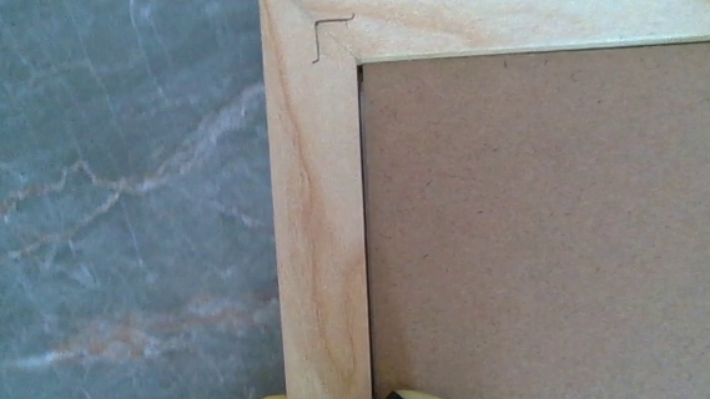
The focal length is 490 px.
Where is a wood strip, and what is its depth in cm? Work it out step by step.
Position in the image: (313, 102)
Edge pixels: (278, 259), (365, 253)
Apparent size = √((365 − 278)² + (259 − 253)²) = 87 px
Real size ≈ 1.6 cm
Depth = focal length × real size ÷ apparent size = 490 × 1.6 ÷ 87 = 9.0 cm
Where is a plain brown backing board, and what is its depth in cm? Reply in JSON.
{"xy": [563, 197], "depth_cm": 9.3}
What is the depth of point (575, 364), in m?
0.10
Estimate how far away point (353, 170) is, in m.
0.09
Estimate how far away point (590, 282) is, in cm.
9.6
